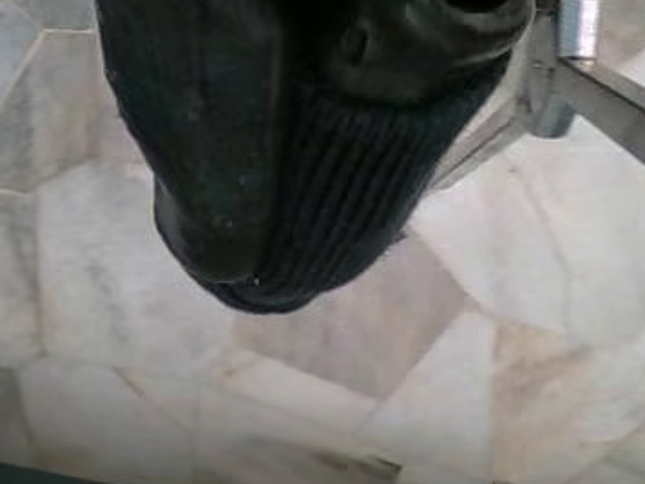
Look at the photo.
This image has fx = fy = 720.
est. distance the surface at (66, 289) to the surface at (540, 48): 66.3 cm
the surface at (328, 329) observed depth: 92.5 cm
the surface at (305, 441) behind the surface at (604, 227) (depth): 16.2 cm
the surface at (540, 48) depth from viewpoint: 43.2 cm
